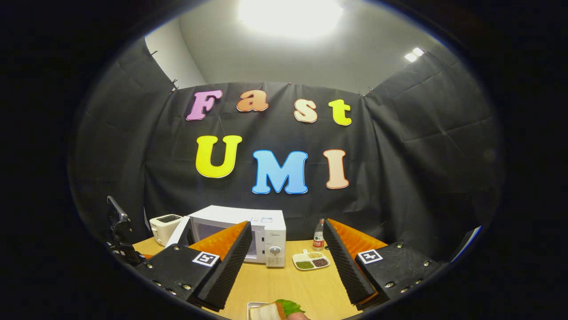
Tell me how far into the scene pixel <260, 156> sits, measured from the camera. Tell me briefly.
The range from the camera to pixel <260, 156> is 0.876 metres.
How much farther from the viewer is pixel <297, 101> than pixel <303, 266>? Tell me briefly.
Taking pixel <303, 266> as the reference, pixel <297, 101> is farther away by 0.557 metres.
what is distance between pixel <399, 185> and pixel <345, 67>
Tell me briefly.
Pixel <399, 185> and pixel <345, 67> sit about 2.045 metres from each other.
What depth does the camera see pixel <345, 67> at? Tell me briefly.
Looking through the camera, pixel <345, 67> is about 1.579 metres away.
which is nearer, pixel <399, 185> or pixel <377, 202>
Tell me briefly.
Measured from the camera, the closer of pixel <399, 185> and pixel <377, 202> is pixel <399, 185>.
